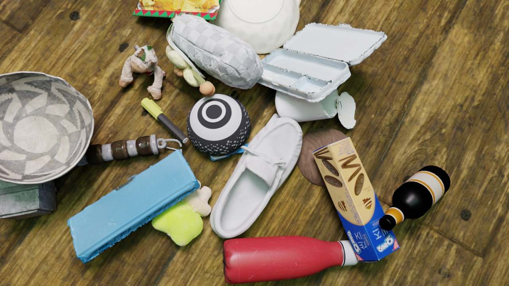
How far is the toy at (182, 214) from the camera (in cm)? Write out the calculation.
Edge pixels: (154, 228), (211, 190)
Actual span ~ 12.4 cm
Apparent span = sqrt((211 - 154)**2 + (228 - 190)**2) = 69 px
Focal length ~ 360 px
Distance = focal length * actual span / apparent span = 360 * 12.4 / 69 = 64.7 cm
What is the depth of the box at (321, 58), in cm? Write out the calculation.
Edge pixels: (257, 82), (386, 35)
Actual span ~ 24.9 cm
Apparent span = sqrt((386 - 257)**2 + (82 - 35)**2) = 137 px
Distance = focal length * actual span / apparent span = 360 * 24.9 / 137 = 65.4 cm
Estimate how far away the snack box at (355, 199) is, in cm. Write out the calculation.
Edge pixels: (329, 143), (380, 259)
Actual span ~ 21.8 cm
Apparent span = sqrt((380 - 329)**2 + (259 - 143)**2) = 127 px
Distance = focal length * actual span / apparent span = 360 * 21.8 / 127 = 61.8 cm
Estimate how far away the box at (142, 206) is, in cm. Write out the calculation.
Edge pixels: (73, 243), (189, 166)
Actual span ~ 24.5 cm
Apparent span = sqrt((189 - 73)**2 + (243 - 166)**2) = 139 px
Distance = focal length * actual span / apparent span = 360 * 24.5 / 139 = 63.5 cm
